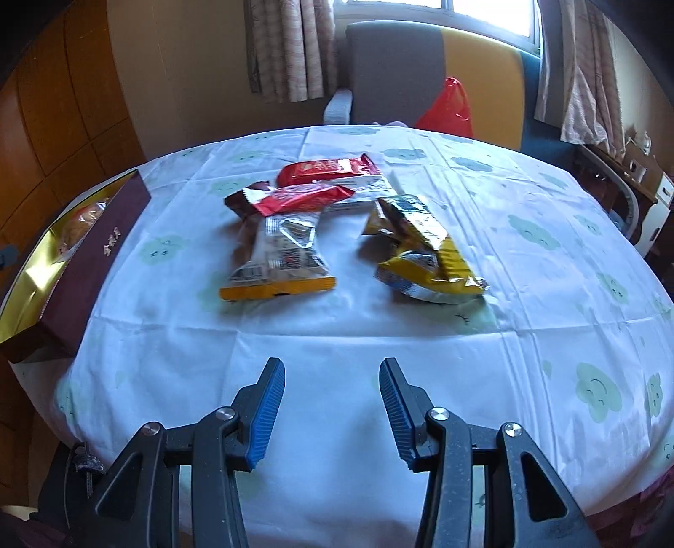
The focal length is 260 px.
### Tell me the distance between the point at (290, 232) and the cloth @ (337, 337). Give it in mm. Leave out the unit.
77

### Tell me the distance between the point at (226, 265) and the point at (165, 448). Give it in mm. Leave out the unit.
164

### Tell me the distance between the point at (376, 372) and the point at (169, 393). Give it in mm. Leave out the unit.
131

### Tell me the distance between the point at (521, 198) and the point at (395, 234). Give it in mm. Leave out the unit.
226

